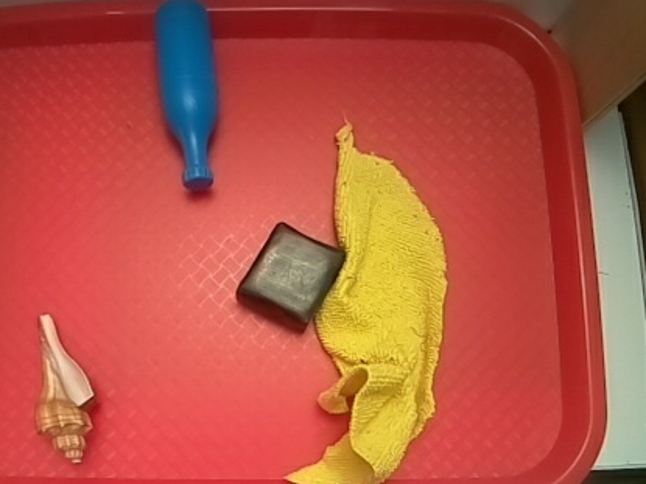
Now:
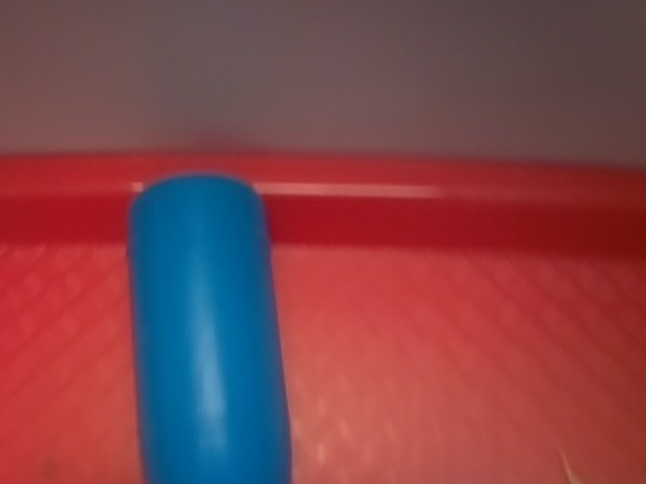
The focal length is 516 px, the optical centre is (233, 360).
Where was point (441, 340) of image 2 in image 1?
[286, 71]
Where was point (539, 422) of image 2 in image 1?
[328, 103]
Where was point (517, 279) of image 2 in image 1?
[322, 46]
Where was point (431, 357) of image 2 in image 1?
[282, 78]
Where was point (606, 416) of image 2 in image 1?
[359, 100]
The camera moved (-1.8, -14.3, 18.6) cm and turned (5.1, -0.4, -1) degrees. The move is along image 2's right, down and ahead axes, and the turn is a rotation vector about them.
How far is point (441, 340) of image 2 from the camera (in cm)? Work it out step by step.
Match in image 1: (286, 71)
Lens distortion: too large to triangulate
Depth ≈ 13.6 cm
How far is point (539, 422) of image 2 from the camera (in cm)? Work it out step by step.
Match in image 1: (328, 103)
Lens distortion: too large to triangulate
Depth ≈ 13.0 cm
